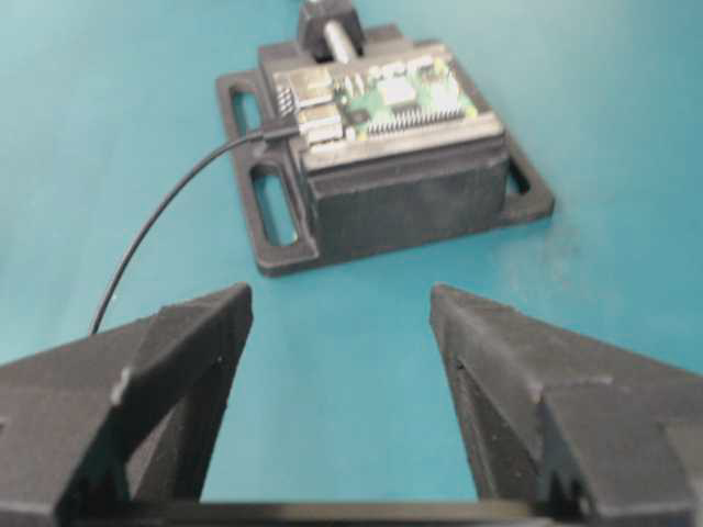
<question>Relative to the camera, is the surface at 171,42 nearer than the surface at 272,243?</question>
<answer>No</answer>
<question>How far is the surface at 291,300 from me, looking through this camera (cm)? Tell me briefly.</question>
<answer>Close to 35.0 cm.</answer>
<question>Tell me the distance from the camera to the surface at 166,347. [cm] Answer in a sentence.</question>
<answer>The camera is 10.1 cm from the surface at 166,347.</answer>
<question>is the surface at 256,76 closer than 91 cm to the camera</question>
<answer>Yes</answer>
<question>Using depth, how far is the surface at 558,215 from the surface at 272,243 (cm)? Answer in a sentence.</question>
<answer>They're about 15.2 cm apart.</answer>
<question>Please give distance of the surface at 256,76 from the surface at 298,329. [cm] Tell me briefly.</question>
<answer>Somewhere around 21.6 cm.</answer>
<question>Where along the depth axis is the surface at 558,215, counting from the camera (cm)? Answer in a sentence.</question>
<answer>It's about 37.9 cm away.</answer>
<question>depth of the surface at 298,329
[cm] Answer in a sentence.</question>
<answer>Its depth is about 33.7 cm.</answer>
